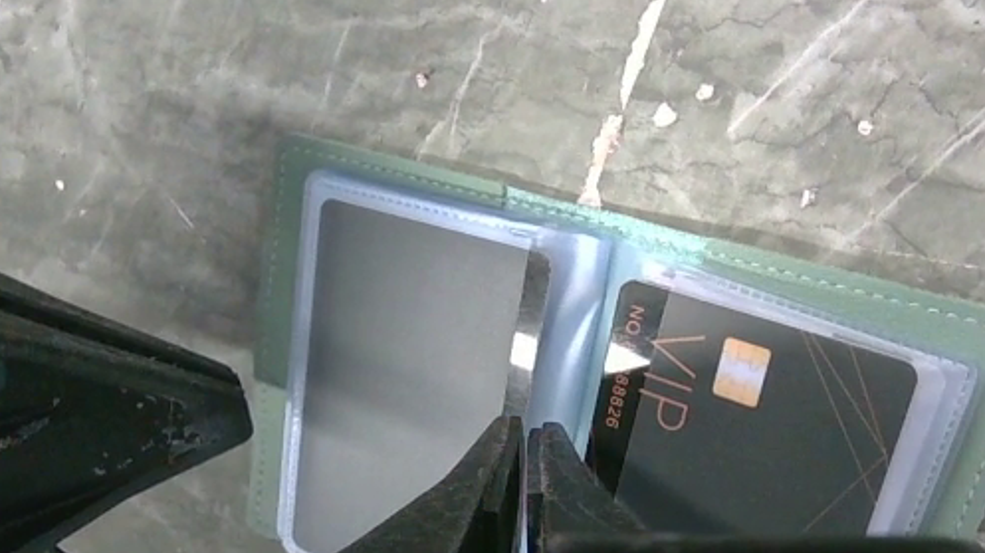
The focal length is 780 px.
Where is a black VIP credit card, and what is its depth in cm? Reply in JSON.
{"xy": [742, 423], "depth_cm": 14.6}
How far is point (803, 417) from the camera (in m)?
0.14
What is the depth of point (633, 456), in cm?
15.4
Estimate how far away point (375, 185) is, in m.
0.17
